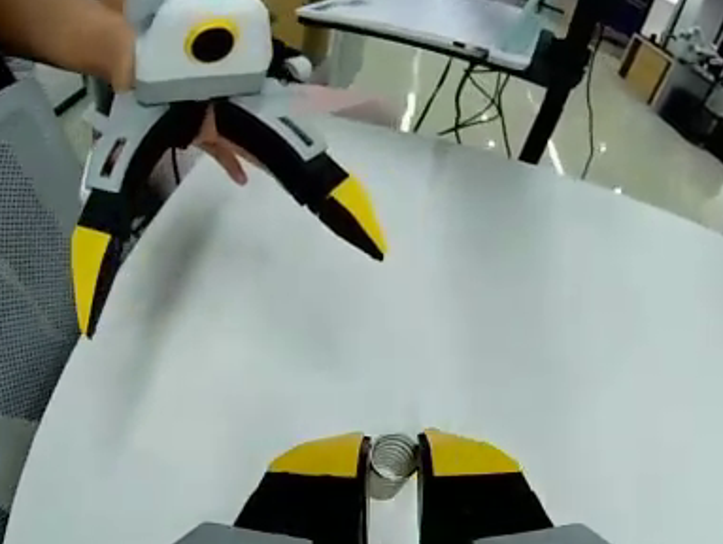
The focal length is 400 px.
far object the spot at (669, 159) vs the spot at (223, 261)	The spot at (669, 159)
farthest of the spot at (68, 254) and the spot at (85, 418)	The spot at (68, 254)
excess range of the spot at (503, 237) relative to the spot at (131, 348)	13.4 cm
